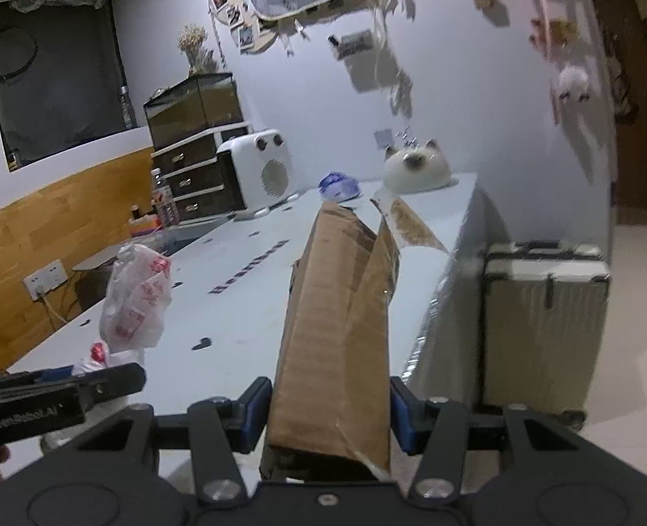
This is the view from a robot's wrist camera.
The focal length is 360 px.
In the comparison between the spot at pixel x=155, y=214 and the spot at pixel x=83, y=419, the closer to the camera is the spot at pixel x=83, y=419.
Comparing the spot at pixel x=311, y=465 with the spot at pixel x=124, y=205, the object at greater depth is the spot at pixel x=124, y=205.
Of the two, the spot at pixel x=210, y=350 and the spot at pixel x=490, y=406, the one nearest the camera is the spot at pixel x=210, y=350.
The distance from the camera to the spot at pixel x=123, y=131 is 140 centimetres.
